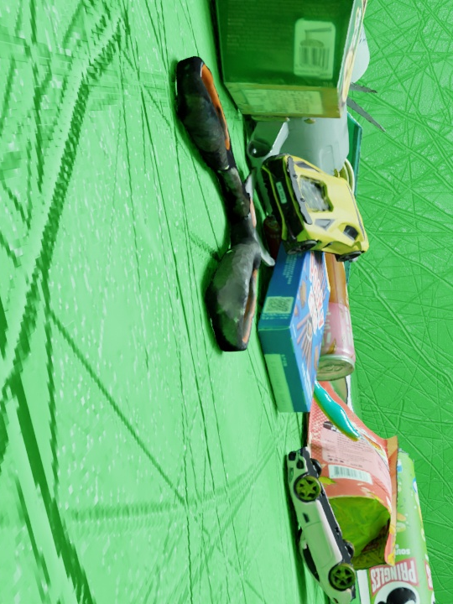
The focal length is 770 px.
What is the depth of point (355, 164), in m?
0.886
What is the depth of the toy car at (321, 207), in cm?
59.1
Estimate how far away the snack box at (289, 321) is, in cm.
60.6
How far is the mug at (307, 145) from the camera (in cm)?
65.3
